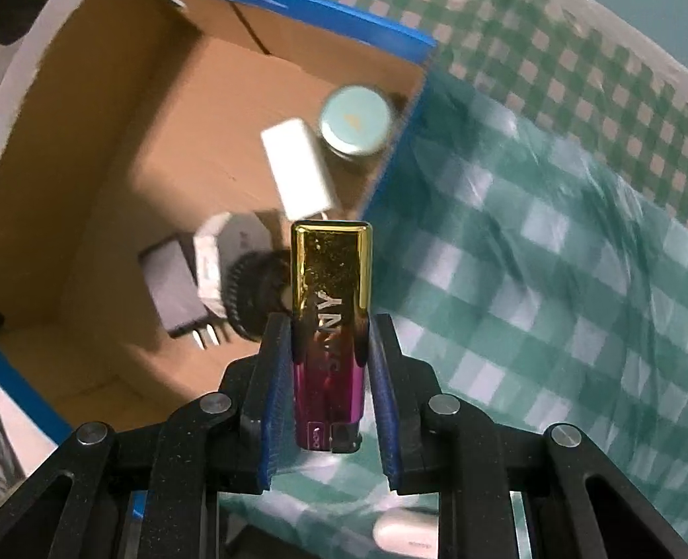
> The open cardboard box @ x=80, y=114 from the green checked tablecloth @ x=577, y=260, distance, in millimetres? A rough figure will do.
384 mm
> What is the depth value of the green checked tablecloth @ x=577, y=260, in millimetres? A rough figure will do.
266 mm
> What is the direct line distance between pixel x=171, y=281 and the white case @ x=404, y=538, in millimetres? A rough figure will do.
258 mm
